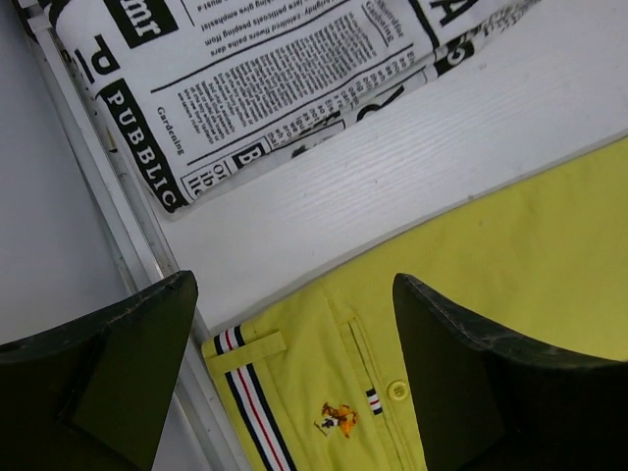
Query: To grab the yellow cloth @ 531,255, do I steer left or right?
Result: Right
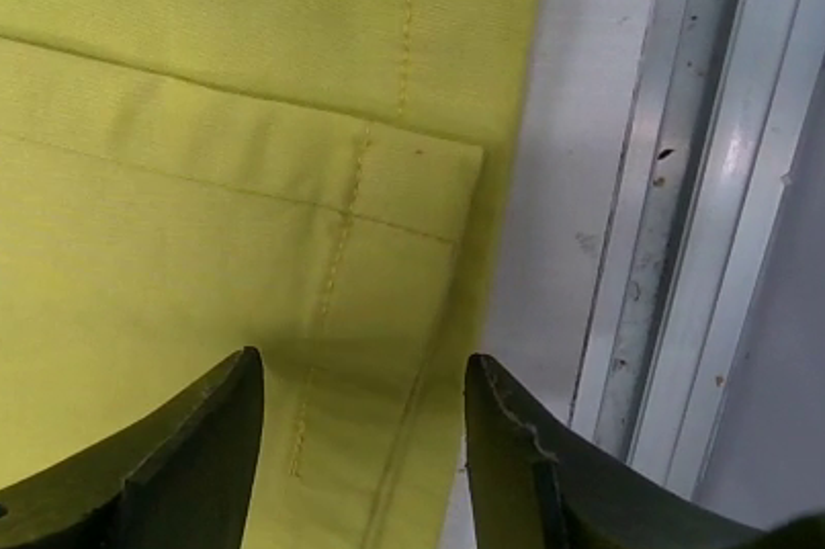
Query: To grab the yellow cloth @ 82,138, do I steer left or right?
Result: Left
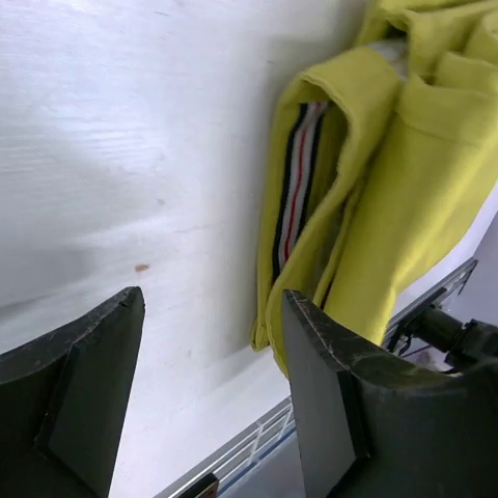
Query: To grab the yellow cloth @ 416,150, do I steer left or right?
Result: Right
